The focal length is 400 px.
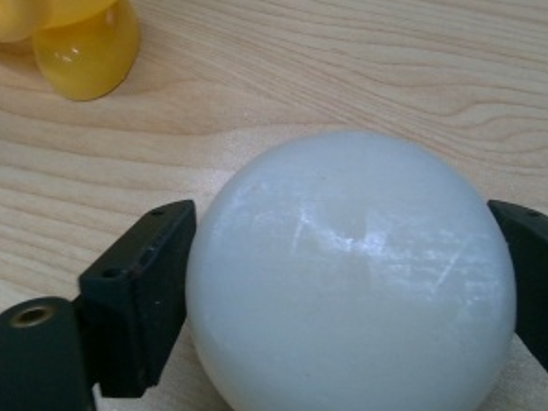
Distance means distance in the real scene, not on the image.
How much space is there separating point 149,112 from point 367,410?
0.117m

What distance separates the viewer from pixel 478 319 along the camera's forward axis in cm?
6.4

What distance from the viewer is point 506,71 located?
13.8 cm

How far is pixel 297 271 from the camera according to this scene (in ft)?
0.223

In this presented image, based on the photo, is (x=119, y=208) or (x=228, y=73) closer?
(x=119, y=208)

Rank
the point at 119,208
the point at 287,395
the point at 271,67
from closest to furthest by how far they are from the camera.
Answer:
the point at 287,395 < the point at 119,208 < the point at 271,67

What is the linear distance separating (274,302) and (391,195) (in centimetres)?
2.8

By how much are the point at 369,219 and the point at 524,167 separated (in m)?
0.082

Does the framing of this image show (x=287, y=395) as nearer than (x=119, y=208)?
Yes

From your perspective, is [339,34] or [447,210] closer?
[447,210]

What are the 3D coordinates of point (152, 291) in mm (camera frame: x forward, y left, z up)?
(73, 21, -15)

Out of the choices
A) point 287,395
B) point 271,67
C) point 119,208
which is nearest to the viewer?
point 287,395

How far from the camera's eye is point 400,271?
66mm

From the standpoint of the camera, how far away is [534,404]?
0.093 metres

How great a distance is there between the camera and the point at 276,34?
153 millimetres

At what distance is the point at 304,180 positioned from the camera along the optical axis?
74 millimetres

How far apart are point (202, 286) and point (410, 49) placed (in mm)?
120

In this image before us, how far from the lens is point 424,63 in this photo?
0.142 meters

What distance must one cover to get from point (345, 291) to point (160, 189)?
7.9 cm

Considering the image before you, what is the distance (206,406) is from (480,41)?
15.2 centimetres

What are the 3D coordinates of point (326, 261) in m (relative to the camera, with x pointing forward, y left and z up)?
(0.067, -0.009, -0.010)

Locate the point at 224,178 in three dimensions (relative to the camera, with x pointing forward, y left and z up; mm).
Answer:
(127, 15, 8)

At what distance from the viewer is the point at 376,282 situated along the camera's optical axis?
0.214ft
